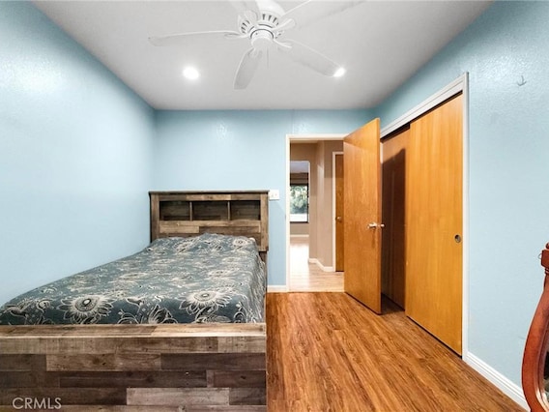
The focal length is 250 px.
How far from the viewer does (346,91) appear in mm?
2772

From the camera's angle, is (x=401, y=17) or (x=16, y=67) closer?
(x=16, y=67)

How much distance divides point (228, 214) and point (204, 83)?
1455 millimetres

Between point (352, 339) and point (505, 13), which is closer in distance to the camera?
point (505, 13)

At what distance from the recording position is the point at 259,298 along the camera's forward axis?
1798mm

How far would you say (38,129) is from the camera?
150 centimetres

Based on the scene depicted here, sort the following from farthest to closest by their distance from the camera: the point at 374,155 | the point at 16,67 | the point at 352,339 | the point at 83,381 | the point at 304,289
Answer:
the point at 304,289 → the point at 374,155 → the point at 352,339 → the point at 16,67 → the point at 83,381

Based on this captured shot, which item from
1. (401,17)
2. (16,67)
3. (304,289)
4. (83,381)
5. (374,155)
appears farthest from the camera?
(304,289)

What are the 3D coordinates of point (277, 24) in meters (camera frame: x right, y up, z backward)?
(0.02, 0.97, -1.37)

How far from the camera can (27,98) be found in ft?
4.70

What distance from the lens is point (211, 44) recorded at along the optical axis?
1890 millimetres

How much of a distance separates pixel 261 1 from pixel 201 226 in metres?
2.36

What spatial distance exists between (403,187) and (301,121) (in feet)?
4.80

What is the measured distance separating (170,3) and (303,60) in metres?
0.86

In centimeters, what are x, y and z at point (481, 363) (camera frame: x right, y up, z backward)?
(134, -102, -172)

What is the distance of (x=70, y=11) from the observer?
1543 millimetres

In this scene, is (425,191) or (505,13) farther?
(425,191)

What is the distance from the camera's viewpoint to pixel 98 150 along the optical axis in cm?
205

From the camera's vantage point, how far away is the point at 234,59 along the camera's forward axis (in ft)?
6.87

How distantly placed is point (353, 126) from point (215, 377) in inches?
125

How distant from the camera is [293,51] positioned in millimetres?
1508

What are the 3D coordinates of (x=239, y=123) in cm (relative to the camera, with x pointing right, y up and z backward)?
(-46, 106, -325)

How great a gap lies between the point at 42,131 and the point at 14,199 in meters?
0.47
